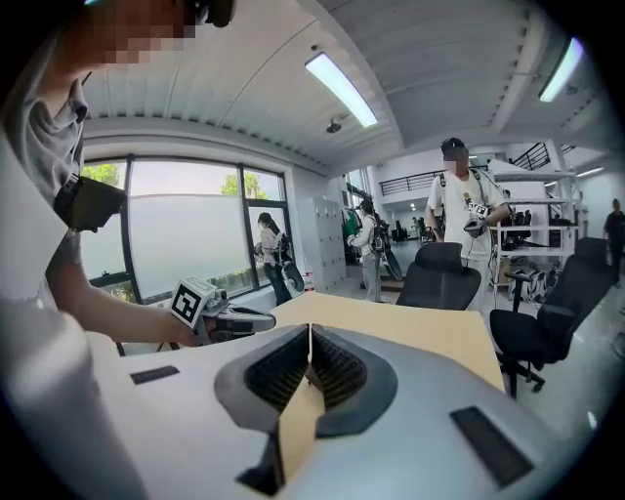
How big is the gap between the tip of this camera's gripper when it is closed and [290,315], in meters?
0.698

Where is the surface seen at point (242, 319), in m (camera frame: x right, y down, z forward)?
(-0.117, 0.115, 0.228)

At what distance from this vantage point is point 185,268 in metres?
1.653

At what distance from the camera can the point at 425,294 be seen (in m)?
0.753

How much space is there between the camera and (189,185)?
64.81 inches

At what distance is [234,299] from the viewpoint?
206.7 cm

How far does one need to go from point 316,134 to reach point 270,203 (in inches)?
57.74

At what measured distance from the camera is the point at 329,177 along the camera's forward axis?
3.434 meters

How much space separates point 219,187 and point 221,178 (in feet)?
0.558

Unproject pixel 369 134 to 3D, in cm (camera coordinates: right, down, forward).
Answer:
(103.0, -210.0, 211.5)

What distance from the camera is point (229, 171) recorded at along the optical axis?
2.066 meters

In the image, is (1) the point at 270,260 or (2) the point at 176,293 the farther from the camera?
(1) the point at 270,260

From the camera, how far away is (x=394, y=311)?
614mm

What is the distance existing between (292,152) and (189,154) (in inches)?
69.80

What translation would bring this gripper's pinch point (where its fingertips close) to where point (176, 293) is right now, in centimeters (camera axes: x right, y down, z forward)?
(-23.0, 1.8, 9.5)

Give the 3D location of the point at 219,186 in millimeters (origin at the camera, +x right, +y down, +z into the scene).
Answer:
(-1424, -1032, 1964)

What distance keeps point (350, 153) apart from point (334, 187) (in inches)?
40.76

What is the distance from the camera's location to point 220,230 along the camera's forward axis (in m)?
2.018

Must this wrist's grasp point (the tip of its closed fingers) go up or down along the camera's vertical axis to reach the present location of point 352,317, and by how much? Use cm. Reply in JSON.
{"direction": "down", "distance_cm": 24.8}

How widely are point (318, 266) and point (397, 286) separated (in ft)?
4.745

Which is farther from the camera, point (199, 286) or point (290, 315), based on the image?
point (290, 315)

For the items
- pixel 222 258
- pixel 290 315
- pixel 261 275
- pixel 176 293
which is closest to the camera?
pixel 176 293

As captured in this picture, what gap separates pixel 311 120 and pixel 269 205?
5.137ft

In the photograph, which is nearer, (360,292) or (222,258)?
(222,258)

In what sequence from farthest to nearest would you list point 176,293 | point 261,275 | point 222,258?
1. point 261,275
2. point 222,258
3. point 176,293

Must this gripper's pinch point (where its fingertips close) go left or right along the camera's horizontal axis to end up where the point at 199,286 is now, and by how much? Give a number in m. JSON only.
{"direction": "left", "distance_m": 0.198}

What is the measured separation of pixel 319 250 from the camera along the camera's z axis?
255.2 cm
